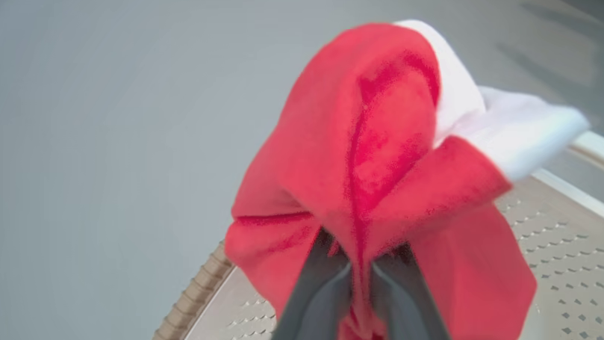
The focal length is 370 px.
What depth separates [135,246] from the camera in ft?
1.092

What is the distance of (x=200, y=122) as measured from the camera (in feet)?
1.172

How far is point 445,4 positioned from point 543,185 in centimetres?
25.3

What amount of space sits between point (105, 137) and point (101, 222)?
0.080 m

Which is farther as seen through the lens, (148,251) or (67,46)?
(67,46)

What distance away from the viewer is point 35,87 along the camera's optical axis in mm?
394

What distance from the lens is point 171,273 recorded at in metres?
0.322

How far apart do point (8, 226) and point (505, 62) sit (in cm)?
48.1

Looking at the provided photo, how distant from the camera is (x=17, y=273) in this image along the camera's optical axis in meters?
0.341

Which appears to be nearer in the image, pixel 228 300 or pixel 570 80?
pixel 228 300

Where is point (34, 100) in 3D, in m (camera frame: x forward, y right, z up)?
(0.390, -0.260, 0.067)

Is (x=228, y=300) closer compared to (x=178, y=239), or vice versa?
(x=228, y=300)

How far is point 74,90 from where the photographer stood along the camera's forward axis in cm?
38.6

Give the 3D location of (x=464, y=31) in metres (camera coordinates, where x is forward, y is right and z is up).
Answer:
(0.343, 0.157, 0.134)

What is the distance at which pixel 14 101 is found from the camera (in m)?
0.393

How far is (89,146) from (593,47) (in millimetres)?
479

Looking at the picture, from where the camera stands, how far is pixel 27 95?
39.3 cm
